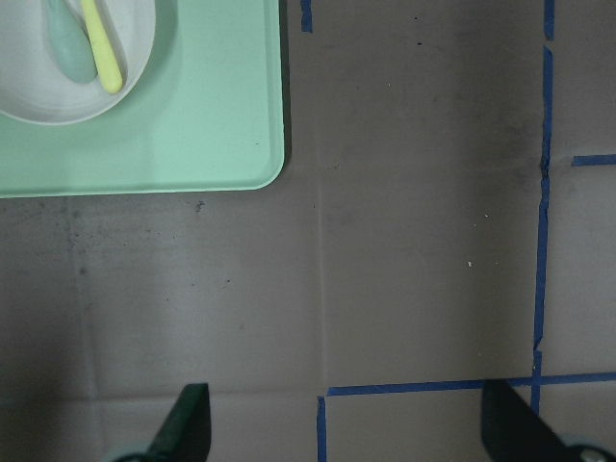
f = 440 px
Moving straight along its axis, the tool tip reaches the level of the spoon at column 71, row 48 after 28.3 centimetres.
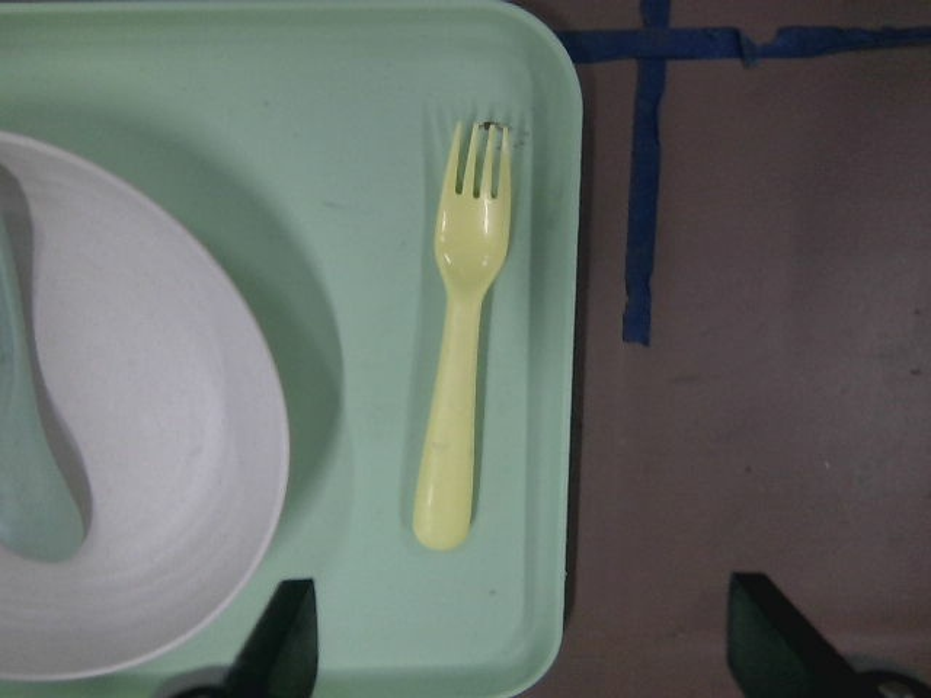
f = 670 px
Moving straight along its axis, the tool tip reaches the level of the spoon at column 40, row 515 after 9.6 centimetres.
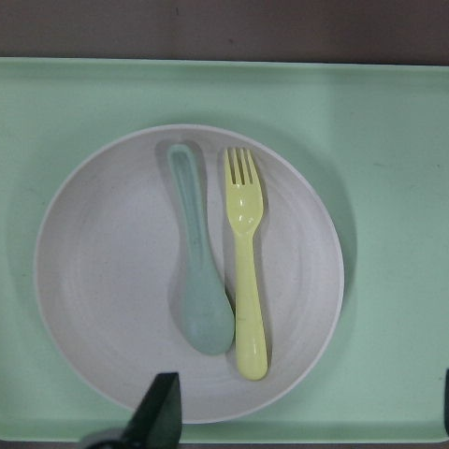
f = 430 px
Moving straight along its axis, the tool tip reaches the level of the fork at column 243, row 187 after 13.3 centimetres.
